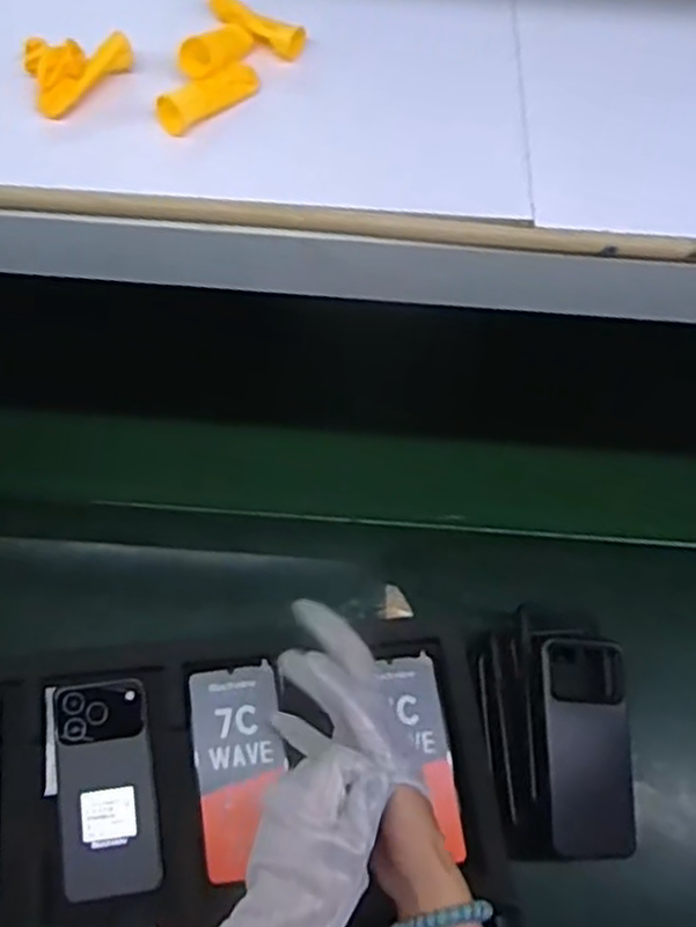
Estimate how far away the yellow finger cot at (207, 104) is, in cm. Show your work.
Opposite edges: (158, 123), (253, 68)
Physical size across the line of sight ≈ 5.7 cm
Size in pixels = √((253 - 158)² + (123 - 68)²) = 110 px
Focal length ≈ 830 px
Distance from the camera = focal length × physical size / size in pixels = 830 × 5.7 / 110 = 43.0 cm
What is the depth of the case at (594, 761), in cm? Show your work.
Opposite edges: (582, 638), (596, 859)
Physical size across the line of sight ≈ 17.7 cm
Size in pixels = √((596 - 582)² + (859 - 638)²) = 221 px
Distance from the camera = focal length × physical size / size in pixels = 830 × 17.7 / 221 = 66.5 cm
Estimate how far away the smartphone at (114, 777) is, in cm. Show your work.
Opposite edges: (95, 681), (114, 897)
Physical size across the line of sight ≈ 17.1 cm
Size in pixels = √((114 - 95)² + (897 - 681)²) = 217 px
Distance from the camera = focal length × physical size / size in pixels = 830 × 17.1 / 217 = 65.4 cm
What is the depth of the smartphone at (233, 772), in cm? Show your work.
Opposite edges: (217, 670), (241, 883)
Physical size across the line of sight ≈ 17.0 cm
Size in pixels = √((241 - 217)² + (883 - 670)²) = 214 px
Distance from the camera = focal length × physical size / size in pixels = 830 × 17.0 / 214 = 65.9 cm
